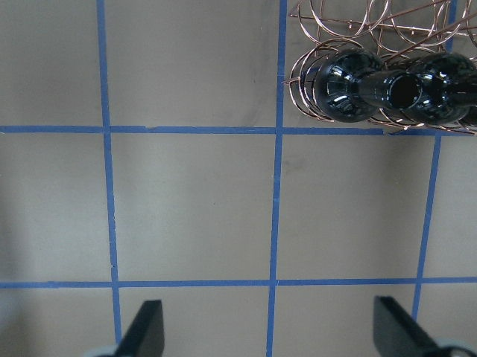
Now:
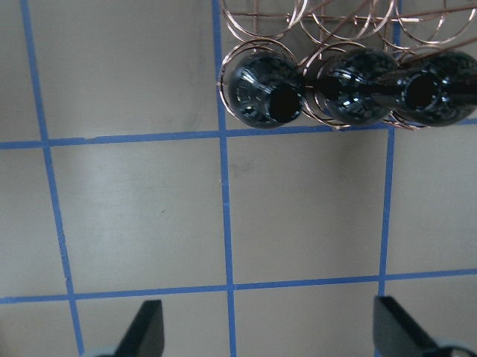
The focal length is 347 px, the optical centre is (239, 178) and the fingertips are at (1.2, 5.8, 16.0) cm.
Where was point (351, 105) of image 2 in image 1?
[429, 104]
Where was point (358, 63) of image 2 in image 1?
[439, 65]
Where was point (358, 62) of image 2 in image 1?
[438, 65]
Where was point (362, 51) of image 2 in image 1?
[438, 56]
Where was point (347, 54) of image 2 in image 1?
[424, 58]
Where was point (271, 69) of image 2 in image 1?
[362, 65]
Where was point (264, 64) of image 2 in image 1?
[353, 60]
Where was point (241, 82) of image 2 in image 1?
[332, 77]
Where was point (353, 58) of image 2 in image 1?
[432, 61]
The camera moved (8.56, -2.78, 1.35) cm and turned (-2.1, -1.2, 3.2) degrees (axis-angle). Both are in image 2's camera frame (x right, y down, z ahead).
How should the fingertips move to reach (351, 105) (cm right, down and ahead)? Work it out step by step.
Match in image 1: (429, 104)
Lens distortion: small
With the camera's turn undone = (429, 104) rotated by (2.1, 1.2, -3.2) degrees = (435, 79)
Shift in x = 435 − 351 = 84 px
Pixels from centre = 435 − 239 = 196 px
Depth = (focal length × move right − pixels from centre × move ahead) ÷ shift = (347 × 8.56 − 196 × 1.35) ÷ 84 = (2970.32 − 264.6) ÷ 84 = 2705.72 ÷ 84 = 32.2 cm
Right of the camera = (x − centre x) × depth ÷ focal length = (351 − 239) × 32.2 ÷ 347 = 10.4 cm
Down from the camera = (y − centre y) × depth ÷ focal length = (105 − 178) × 32.2 ÷ 347 = -6.8 cm
Offset = (right, down, depth) − fingertips = (10.4, -6.8, 32.2) − (1.2, 5.8, 16.0) = (9.2, -12.6, 16.2) cm
Between the fingers? no
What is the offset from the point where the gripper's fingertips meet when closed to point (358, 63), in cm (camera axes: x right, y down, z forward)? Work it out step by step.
Match in image 1: (439, 65)
Lens distortion: small
With the camera's turn undone = (439, 65) rotated by (2.1, 1.2, -3.2) degrees = (444, 38)
Shift in x = 444 − 358 = 86 px
Pixels from centre = 444 − 239 = 205 px
Depth = (focal length × move right − pixels from centre × move ahead) ÷ shift = (347 × 8.56 − 205 × 1.35) ÷ 86 = (2970.32 − 276.75) ÷ 86 = 2693.57 ÷ 86 = 31.3 cm
Right of the camera = (x − centre x) × depth ÷ focal length = (358 − 239) × 31.3 ÷ 347 = 10.7 cm
Down from the camera = (y − centre y) × depth ÷ focal length = (63 − 178) × 31.3 ÷ 347 = -10.4 cm
Offset = (right, down, depth) − fingertips = (10.7, -10.4, 31.3) − (1.2, 5.8, 16.0) = (9.5, -16.2, 15.3) cm
Between the fingers? no
